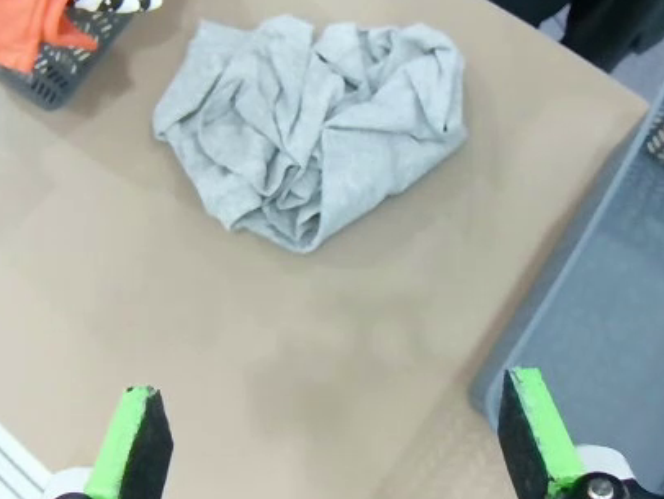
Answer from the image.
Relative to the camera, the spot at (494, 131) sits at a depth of 20.0 in.
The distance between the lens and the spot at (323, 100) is 18.5 in.
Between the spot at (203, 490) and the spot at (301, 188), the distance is 10.3 in.
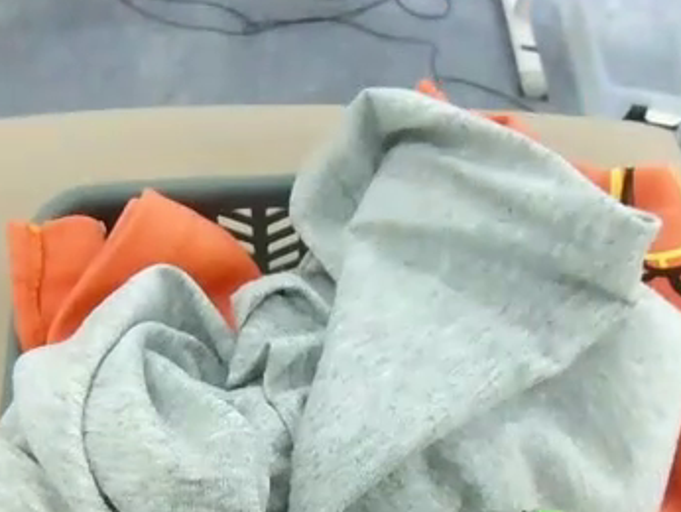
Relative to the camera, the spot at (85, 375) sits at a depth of 5.6 in.
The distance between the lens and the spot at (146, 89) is 62.6 in.
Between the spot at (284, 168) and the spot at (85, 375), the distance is 11.0 in.
